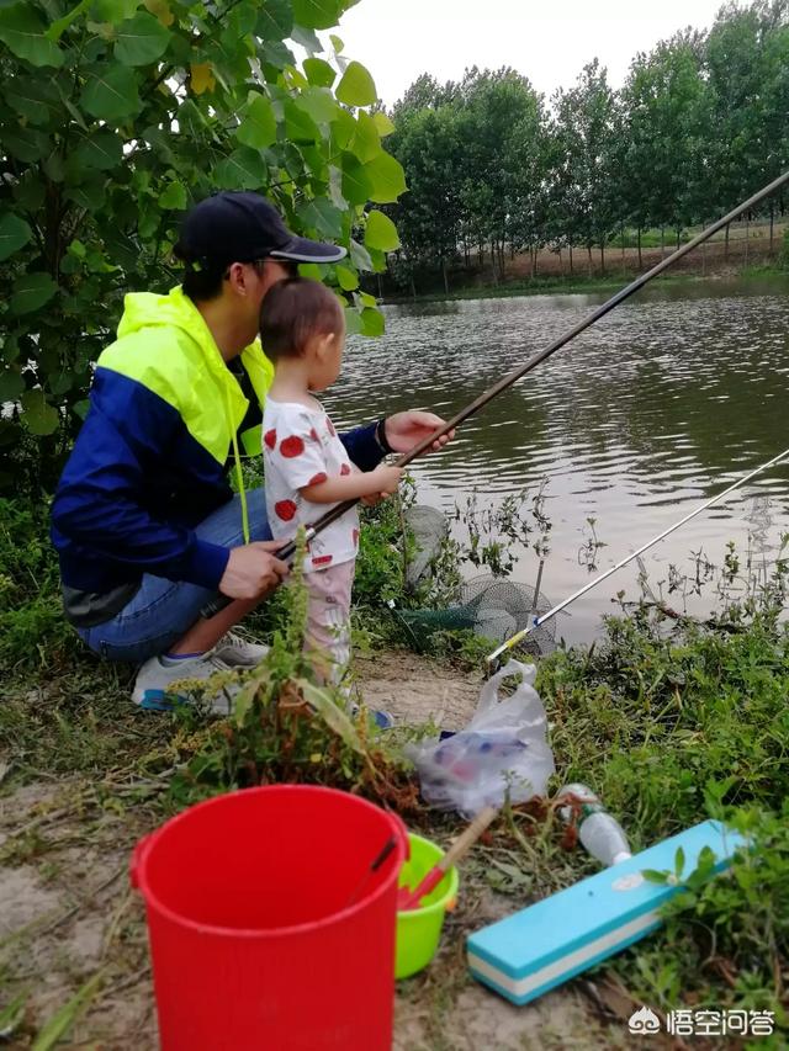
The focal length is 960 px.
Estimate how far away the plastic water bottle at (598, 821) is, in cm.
217.2
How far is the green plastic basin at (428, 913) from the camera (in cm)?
173.1
